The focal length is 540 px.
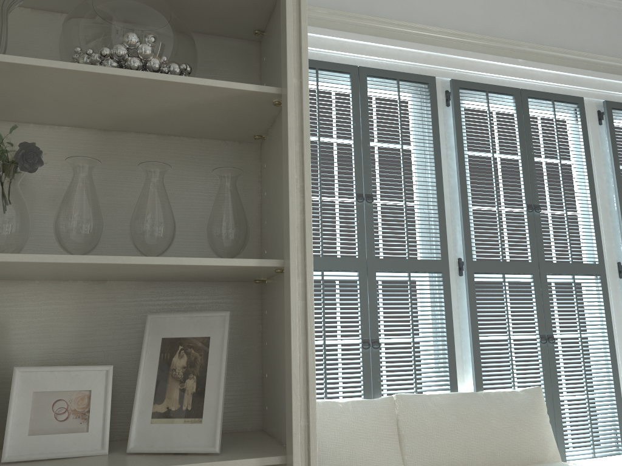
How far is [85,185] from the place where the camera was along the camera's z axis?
124cm

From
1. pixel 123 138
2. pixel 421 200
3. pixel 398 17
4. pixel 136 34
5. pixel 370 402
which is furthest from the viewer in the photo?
pixel 398 17

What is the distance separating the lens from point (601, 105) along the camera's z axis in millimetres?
3190

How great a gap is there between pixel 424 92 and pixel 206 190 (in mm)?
1709

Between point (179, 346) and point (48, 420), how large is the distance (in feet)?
1.01

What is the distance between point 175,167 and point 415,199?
1.52 metres

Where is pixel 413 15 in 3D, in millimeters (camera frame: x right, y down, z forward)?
(546, -1155, 2858)

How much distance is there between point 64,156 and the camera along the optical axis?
4.62 ft

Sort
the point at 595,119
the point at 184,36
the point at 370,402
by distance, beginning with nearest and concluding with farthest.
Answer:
1. the point at 184,36
2. the point at 370,402
3. the point at 595,119

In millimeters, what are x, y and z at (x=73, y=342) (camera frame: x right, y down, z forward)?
(-586, 271, 1331)

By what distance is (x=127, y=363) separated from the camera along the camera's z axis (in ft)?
4.46

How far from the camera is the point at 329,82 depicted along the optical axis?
2678mm

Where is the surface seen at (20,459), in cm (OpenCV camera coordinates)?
(-59, 46, 110)

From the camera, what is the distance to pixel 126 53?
1.19 metres

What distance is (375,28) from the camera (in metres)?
2.75

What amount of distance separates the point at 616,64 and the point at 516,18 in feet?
2.33

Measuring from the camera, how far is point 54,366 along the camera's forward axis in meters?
1.19

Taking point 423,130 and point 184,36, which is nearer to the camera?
point 184,36

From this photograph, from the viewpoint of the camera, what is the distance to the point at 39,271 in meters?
1.17

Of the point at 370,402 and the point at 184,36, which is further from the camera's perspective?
the point at 370,402

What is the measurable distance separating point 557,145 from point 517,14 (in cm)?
80

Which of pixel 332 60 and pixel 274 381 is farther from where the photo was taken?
pixel 332 60

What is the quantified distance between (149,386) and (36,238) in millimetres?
485
